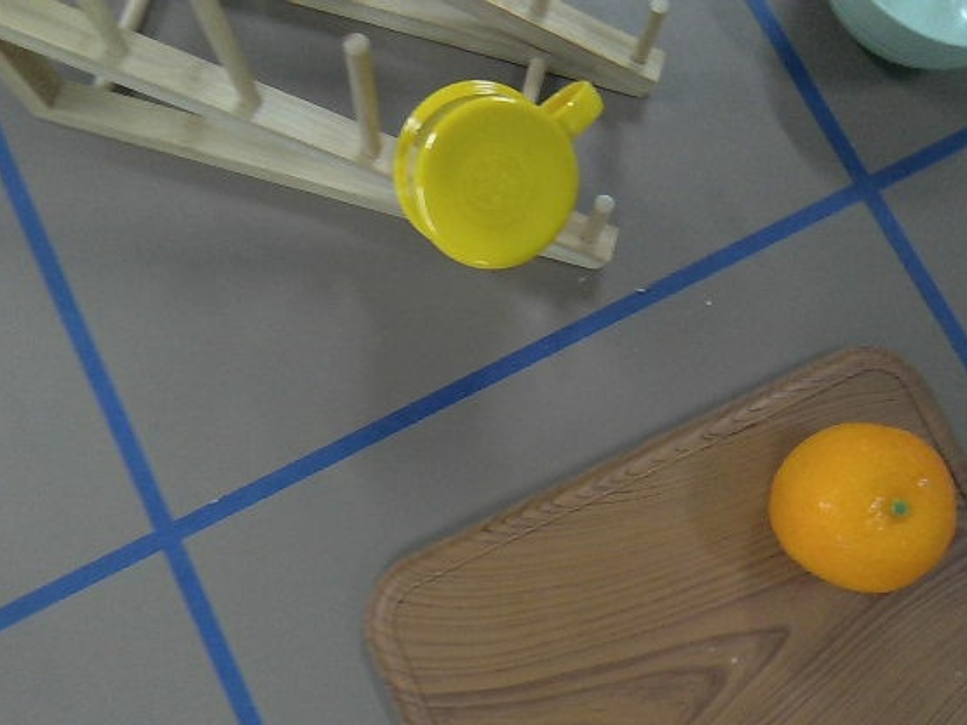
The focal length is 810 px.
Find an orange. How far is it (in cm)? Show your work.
Location: (863, 492)
Endpoints: (862, 422), (862, 591)
Apparent size = 591 - 422 = 169 px
Real size ~ 7.4 cm
Distance from the camera = focal length * real size / apparent size = 810 * 7.4 / 169 = 35.5 cm
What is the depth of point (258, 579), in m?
0.392
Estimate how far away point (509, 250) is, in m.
0.326
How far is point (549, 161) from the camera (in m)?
0.316
